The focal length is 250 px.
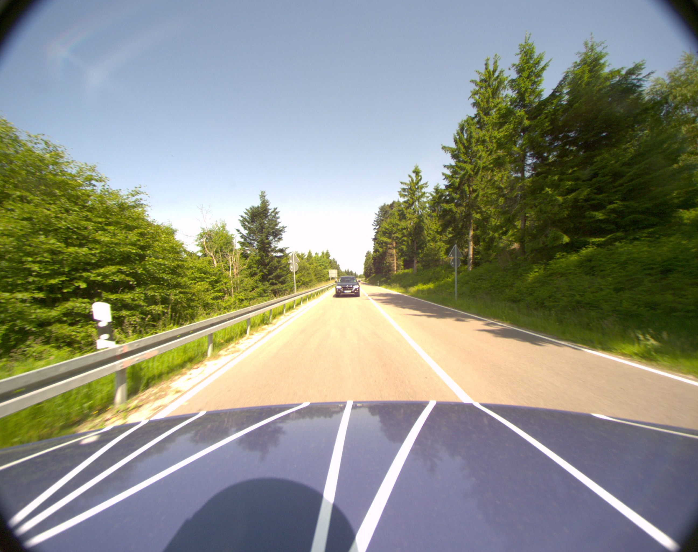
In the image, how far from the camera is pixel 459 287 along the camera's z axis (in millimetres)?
18018

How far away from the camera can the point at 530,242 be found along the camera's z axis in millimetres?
14330

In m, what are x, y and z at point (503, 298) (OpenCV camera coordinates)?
(7.86, 1.03, 12.58)

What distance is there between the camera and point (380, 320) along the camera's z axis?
30.6ft

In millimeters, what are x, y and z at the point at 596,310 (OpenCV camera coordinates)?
(8160, 1062, 8138)

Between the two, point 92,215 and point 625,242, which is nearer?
point 92,215

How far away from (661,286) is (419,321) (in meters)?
7.02

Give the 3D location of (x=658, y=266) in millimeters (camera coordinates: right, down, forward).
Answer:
(9797, -385, 7798)

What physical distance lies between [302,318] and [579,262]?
1213 centimetres

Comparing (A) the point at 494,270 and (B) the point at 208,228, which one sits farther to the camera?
(B) the point at 208,228

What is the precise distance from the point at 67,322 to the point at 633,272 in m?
16.6

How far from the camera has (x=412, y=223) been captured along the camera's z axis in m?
39.6

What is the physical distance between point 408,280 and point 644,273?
28596 millimetres

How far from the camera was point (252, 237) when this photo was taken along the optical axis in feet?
104

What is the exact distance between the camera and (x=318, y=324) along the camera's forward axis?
8971 millimetres

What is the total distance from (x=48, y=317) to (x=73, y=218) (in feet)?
7.91

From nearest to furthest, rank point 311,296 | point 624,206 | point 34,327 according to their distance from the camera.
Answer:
point 34,327 → point 624,206 → point 311,296

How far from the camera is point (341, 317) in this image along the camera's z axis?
1040 cm

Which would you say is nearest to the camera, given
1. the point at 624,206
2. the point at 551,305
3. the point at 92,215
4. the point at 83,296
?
the point at 92,215

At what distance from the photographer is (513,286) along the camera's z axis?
13.6 m

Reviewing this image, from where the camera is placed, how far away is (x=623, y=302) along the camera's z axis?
7826mm

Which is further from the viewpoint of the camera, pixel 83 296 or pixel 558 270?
pixel 558 270

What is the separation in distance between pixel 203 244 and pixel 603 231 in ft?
86.3
